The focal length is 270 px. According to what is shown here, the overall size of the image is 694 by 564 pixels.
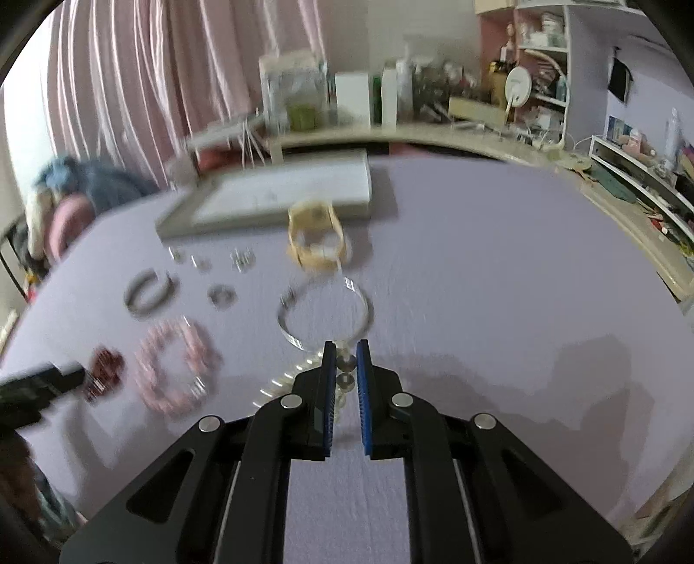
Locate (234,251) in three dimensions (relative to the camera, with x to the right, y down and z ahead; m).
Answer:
(-0.124, -0.034, 0.278)

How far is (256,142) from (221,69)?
497 millimetres

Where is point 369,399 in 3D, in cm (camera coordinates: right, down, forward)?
(0.7, 3.7, 8.0)

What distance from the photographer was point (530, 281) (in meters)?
0.209

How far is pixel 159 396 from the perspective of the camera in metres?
0.154

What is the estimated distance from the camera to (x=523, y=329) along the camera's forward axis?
0.174 m

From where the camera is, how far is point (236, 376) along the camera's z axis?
16.9cm

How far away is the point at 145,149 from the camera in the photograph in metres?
0.881

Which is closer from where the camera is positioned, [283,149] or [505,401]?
[505,401]

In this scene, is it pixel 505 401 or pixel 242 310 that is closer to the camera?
pixel 505 401

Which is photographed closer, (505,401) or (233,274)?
(505,401)

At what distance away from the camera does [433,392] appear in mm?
151

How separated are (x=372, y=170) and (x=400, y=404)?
1.334ft

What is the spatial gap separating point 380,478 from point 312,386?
0.270 ft

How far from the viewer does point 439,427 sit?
6.3 centimetres

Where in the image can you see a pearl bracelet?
(286, 382)

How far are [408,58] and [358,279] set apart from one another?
108.0 cm

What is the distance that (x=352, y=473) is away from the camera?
0.391ft
